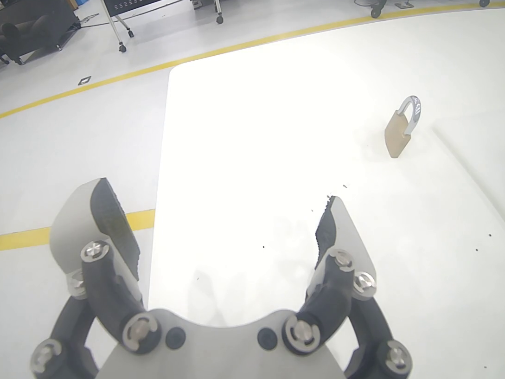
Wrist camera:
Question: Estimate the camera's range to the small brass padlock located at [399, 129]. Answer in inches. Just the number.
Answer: 9.3

